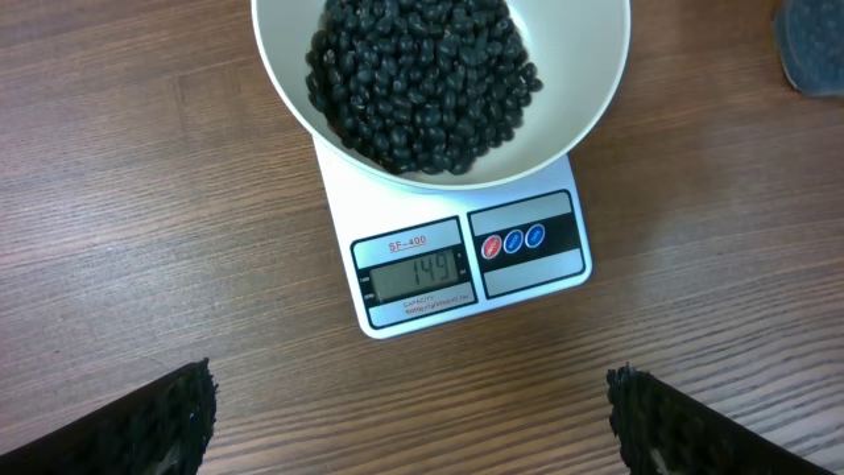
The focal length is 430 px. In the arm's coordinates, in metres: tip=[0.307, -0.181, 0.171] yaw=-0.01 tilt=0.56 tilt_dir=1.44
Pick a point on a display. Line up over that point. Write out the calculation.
Display: pixel (405, 277)
Going straight down, the gripper lands at: (400, 321)
Offset right in the picture ≈ 0.002 m
Offset up in the picture ≈ 0.026 m
Picture right, in the arm's axes = (cos(yaw), sin(yaw)) = (cos(-0.01), sin(-0.01)) = (1.000, -0.010)
Picture up, in the arm's axes = (-sin(yaw), cos(yaw)) = (0.010, 1.000)
Move = offset right * picture right + offset up * picture up = 0.002 * (1.000, -0.010) + 0.026 * (0.010, 1.000) = (0.002, 0.026) m
New position = tip + move = (0.307, -0.181) + (0.002, 0.026) = (0.309, -0.155) m
Length of the move = sqrt(0.002^2 + 0.026^2) = 0.026 m
Lined up before the move (within 0.02 m)? 0.026 >= 0.02, so no
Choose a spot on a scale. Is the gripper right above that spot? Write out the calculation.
Scale: pixel (452, 252)
Going straight down, the gripper lands at: (400, 321)
Offset right in the picture ≈ 0.031 m
Offset up in the picture ≈ 0.042 m
Picture right, in the arm's axes = (cos(yaw), sin(yaw)) = (cos(-0.01), sin(-0.01)) = (1.000, -0.010)
Picture up, in the arm's axes = (-sin(yaw), cos(yaw)) = (0.010, 1.000)
Move = offset right * picture right + offset up * picture up = 0.031 * (1.000, -0.010) + 0.042 * (0.010, 1.000) = (0.031, 0.042) m
New position = tip + move = (0.307, -0.181) + (0.031, 0.042) = (0.338, -0.139) m
Length of the move = sqrt(0.031^2 + 0.042^2) = 0.052 m
Lined up (within 0.02 m)? 0.052 >= 0.02, so no
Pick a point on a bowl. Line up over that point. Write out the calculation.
Bowl: pixel (575, 31)
Going straight down, the gripper lands at: (400, 321)
Offset right in the picture ≈ 0.087 m
Offset up in the picture ≈ 0.157 m
Picture right, in the arm's axes = (cos(yaw), sin(yaw)) = (cos(-0.01), sin(-0.01)) = (1.000, -0.010)
Picture up, in the arm's axes = (-sin(yaw), cos(yaw)) = (0.010, 1.000)
Move = offset right * picture right + offset up * picture up = 0.087 * (1.000, -0.010) + 0.157 * (0.010, 1.000) = (0.089, 0.156) m
New position = tip + move = (0.307, -0.181) + (0.089, 0.156) = (0.396, -0.025) m
Length of the move = sqrt(0.089^2 + 0.156^2) = 0.180 m
Lined up before the move (within 0.02 m)? 0.180 >= 0.02, so no
